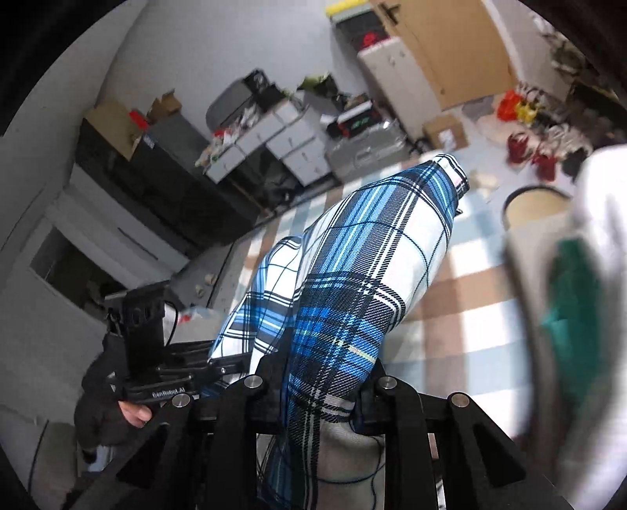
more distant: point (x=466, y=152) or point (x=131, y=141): point (x=131, y=141)
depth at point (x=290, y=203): 191.2 centimeters
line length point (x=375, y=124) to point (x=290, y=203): 99.8 centimeters
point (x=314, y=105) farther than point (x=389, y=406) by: 140.7 centimeters
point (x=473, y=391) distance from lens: 23.6 centimeters
